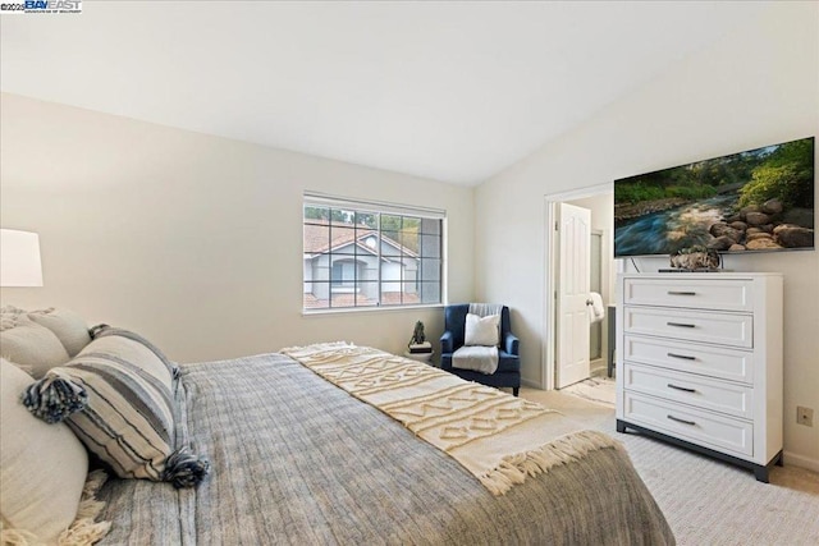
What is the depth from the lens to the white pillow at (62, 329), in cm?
141.1
